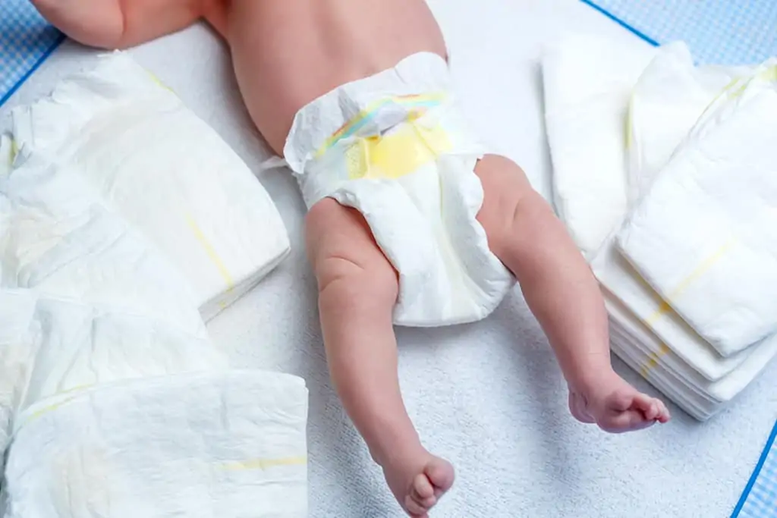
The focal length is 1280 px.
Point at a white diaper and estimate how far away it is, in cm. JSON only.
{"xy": [407, 186], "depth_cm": 81.4}
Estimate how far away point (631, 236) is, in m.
0.805
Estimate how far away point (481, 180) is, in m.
0.825
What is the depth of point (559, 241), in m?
0.793
